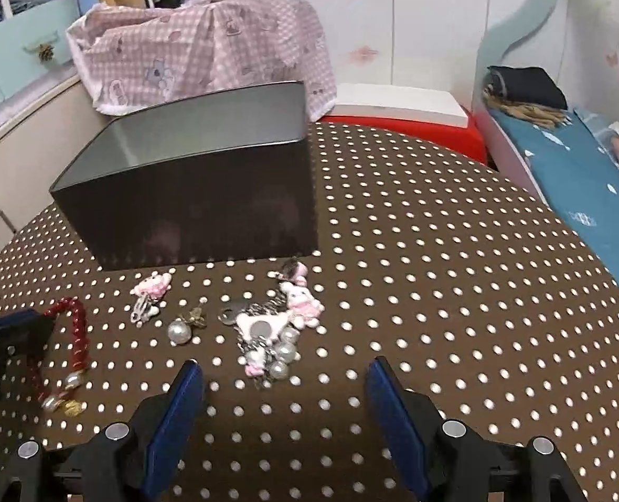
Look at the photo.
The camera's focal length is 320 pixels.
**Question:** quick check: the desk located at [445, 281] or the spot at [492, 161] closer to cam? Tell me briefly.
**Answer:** Should be the desk located at [445, 281].

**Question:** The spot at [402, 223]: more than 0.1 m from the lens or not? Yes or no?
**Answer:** yes

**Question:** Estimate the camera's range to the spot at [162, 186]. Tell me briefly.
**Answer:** 0.140 m, roughly.

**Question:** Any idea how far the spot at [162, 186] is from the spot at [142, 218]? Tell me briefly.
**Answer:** approx 0.026 m

